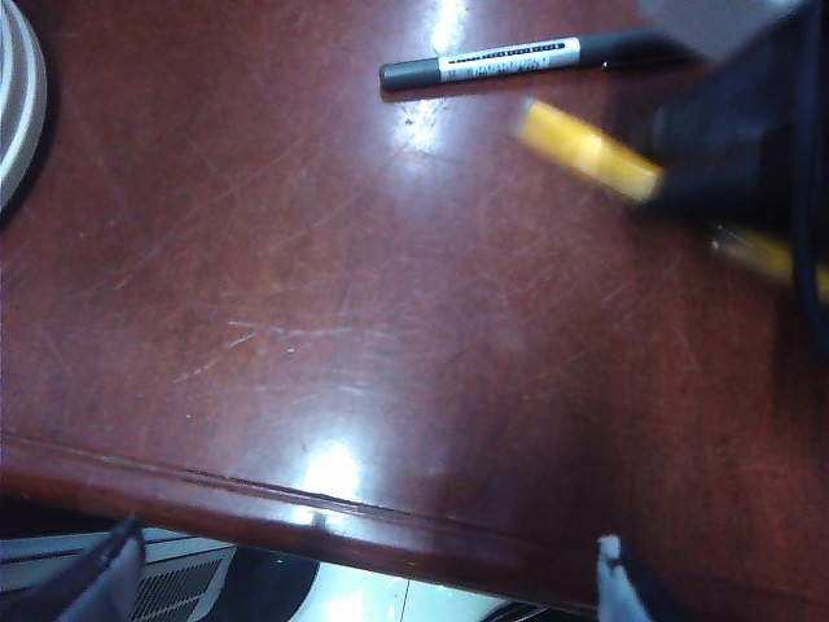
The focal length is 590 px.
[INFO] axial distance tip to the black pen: 0.188 meters
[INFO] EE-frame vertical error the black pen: 0.058 meters up
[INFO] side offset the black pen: 0.089 meters right
